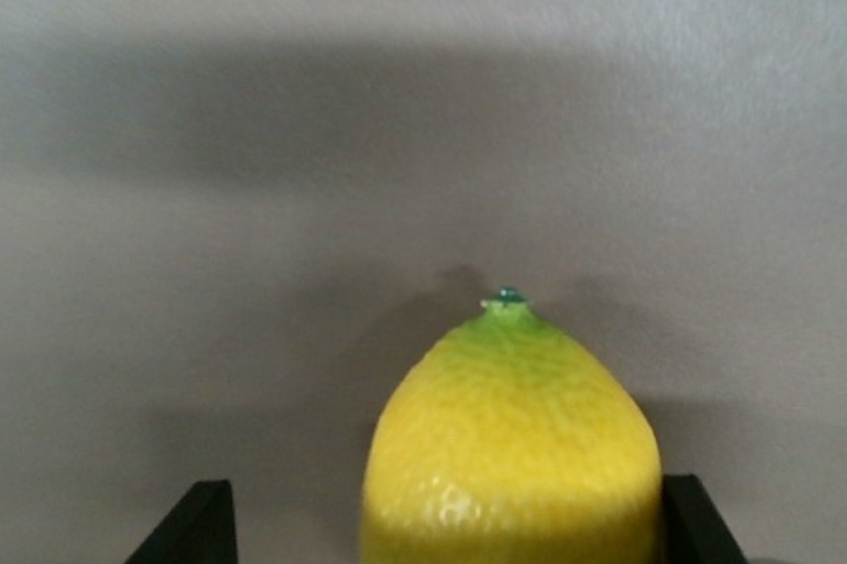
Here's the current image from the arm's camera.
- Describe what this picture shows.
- A yellow lemon with a green tip is in front of a plain grey surface, with two dark gripper fingertips at the bottom edge.
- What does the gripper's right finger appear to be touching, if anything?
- A lemon
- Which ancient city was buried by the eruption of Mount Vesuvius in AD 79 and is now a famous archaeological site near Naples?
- The city was Pompeii.
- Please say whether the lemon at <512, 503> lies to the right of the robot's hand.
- Yep
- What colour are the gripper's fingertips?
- Black
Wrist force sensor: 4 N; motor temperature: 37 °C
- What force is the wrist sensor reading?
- The wrist force sensor reads 4 N.
